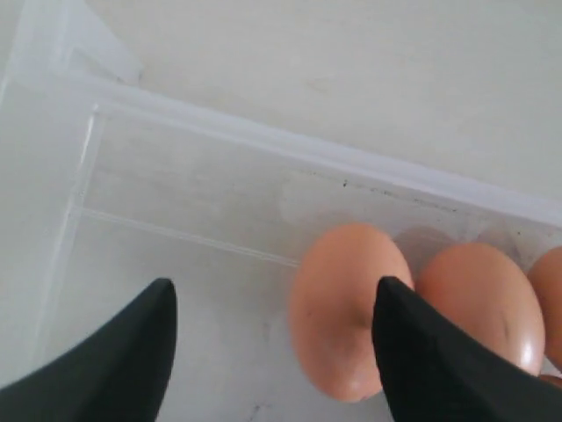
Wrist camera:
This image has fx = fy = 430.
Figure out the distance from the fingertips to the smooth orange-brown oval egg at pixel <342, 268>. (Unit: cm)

2.8

